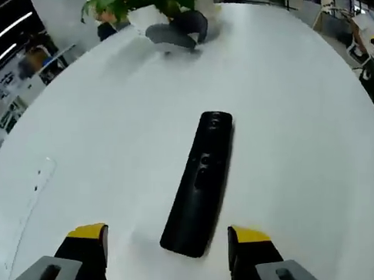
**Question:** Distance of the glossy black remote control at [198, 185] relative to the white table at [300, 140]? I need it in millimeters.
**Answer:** 136 millimeters

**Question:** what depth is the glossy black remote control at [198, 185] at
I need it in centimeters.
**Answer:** 14.5 centimeters

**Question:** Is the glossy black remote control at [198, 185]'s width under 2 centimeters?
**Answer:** no

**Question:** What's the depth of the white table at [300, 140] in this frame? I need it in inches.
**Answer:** 5.8 inches

